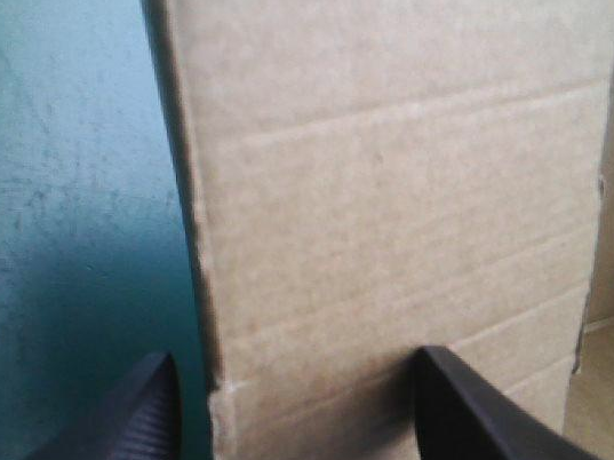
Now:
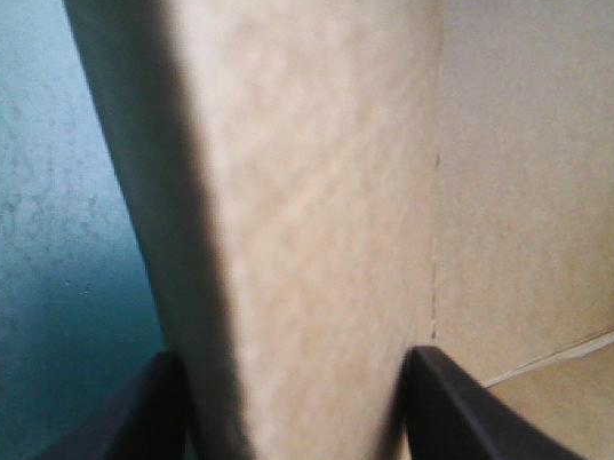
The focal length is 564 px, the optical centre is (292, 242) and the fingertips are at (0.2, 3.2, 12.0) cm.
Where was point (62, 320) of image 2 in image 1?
[82, 301]
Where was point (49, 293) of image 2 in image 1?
[72, 276]
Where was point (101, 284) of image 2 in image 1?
[118, 270]
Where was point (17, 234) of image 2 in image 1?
[46, 219]
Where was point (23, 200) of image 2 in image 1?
[52, 190]
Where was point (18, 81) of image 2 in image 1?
[52, 82]
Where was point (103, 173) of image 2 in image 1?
[124, 170]
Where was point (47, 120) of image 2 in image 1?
[77, 119]
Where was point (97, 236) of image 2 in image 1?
[117, 227]
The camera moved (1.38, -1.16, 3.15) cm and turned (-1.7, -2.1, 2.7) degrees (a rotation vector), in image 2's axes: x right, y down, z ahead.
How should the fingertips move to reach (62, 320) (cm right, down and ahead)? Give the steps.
Match in image 1: (82, 301)
Lens distortion: small
Without the rotation = (82, 301) rotated by (1.7, 2.1, -2.7) degrees = (108, 293)
Parallax in x = 108 - 62 = 46 px
Pixels from centre = 108 - 292 = -184 px
Depth = (focal length × move right - pixels from centre × move ahead) / parallax = (564 × 1.38 - (-184) × 3.15) / 46 = (778.32 - (-579.6)) / 46 = 1357.92 / 46 = 29.5 cm
Right of the camera = (x - centre x) × depth / focal length = (62 - 292) × 29.5 / 564 = -12.0 cm
Down from the camera = (y - centre y) × depth / focal length = (320 - 242) × 29.5 / 564 = 4.1 cm
From the fingertips = (right, down, depth) - fingertips = (-12.0, 4.1, 29.5) - (0.2, 3.2, 12.0) = (-12.2, 0.9, 17.5) cm
If I closed now, would that point be between the fingertips? no
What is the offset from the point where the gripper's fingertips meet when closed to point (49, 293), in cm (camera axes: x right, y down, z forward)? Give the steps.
Match in image 1: (72, 276)
Lens distortion: small
Without the rotation = (72, 276) rotated by (1.7, 2.1, -2.7) degrees = (97, 269)
Parallax in x = 97 - 49 = 48 px
Pixels from centre = 97 - 292 = -195 px
Depth = (focal length × move right - pixels from centre × move ahead) / parallax = (564 × 1.38 - (-195) × 3.15) / 48 = (778.32 - (-614.25)) / 48 = 1392.57 / 48 = 29.0 cm
Right of the camera = (x - centre x) × depth / focal length = (49 - 292) × 29.0 / 564 = -12.5 cm
Down from the camera = (y - centre y) × depth / focal length = (293 - 242) × 29.0 / 564 = 2.6 cm
From the fingertips = (right, down, depth) - fingertips = (-12.5, 2.6, 29.0) - (0.2, 3.2, 12.0) = (-12.7, -0.6, 17.0) cm
If I closed now, would that point be between the fingertips? no
